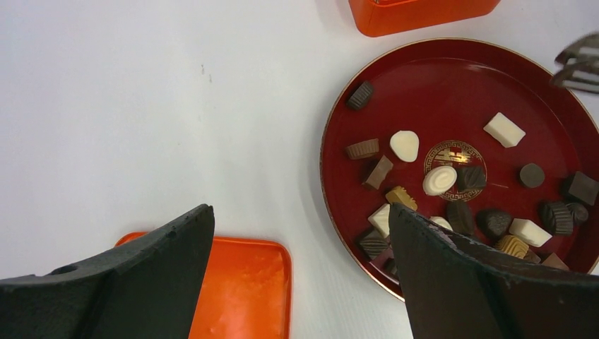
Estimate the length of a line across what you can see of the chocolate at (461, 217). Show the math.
Physical span ≈ 2.5 cm
Edge pixels: (448, 221), (472, 215)
Span in pixels = √((472 − 448)² + (221 − 215)²) = 25 px
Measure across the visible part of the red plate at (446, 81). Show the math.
Physical span ≈ 19.9 cm
Edge pixels: (397, 49), (482, 208)
Span in pixels = √((482 − 397)² + (208 − 49)²) = 180 px
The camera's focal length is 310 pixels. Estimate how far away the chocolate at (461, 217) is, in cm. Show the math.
Depth = focal length × physical span / span in pixels = 310 × 2.5 / 25 = 31.0 cm
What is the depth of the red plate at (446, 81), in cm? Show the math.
Depth = focal length × physical span / span in pixels = 310 × 19.9 / 180 = 34.3 cm
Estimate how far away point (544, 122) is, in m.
0.347
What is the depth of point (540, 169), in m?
0.317
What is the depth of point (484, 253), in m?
0.085
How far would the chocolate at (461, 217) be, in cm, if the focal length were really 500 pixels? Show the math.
Depth = focal length × physical span / span in pixels = 500 × 2.5 / 25 = 50.0 cm
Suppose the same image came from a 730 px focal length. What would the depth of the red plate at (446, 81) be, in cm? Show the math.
Depth = focal length × physical span / span in pixels = 730 × 19.9 / 180 = 80.7 cm
